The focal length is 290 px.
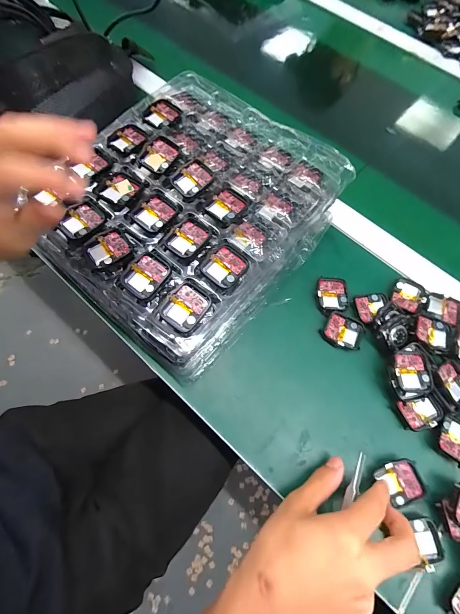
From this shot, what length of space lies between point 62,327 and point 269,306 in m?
0.93

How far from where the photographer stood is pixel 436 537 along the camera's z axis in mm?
271

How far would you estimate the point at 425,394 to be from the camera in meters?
0.30

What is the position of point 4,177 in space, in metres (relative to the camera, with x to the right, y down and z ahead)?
(-0.145, -0.083, 0.186)

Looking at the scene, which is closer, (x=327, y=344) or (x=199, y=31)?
(x=327, y=344)

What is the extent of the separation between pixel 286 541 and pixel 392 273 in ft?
1.03

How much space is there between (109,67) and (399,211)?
457mm

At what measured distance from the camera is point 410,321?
33.3 cm

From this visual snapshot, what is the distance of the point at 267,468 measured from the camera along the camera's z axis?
29.2 centimetres

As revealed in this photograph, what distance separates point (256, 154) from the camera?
1.145ft

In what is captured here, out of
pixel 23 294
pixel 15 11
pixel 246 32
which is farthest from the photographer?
pixel 23 294

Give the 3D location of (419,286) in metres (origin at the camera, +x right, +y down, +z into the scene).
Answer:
(0.238, -0.026, 0.364)

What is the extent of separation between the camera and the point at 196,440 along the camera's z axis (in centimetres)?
41.7

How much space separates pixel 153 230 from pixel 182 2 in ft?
2.76

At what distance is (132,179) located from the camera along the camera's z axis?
318 millimetres

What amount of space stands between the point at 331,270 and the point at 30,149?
31.8 cm

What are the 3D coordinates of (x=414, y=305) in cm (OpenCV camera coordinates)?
(22.5, -0.2, 35.4)

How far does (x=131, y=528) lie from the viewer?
1.154ft

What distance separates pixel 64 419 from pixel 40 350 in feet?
2.32

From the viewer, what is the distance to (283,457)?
0.971ft

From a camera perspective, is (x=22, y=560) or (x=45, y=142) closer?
(x=45, y=142)

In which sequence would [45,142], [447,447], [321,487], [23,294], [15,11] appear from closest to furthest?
[45,142]
[321,487]
[447,447]
[15,11]
[23,294]

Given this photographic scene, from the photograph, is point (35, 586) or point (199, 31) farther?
point (199, 31)
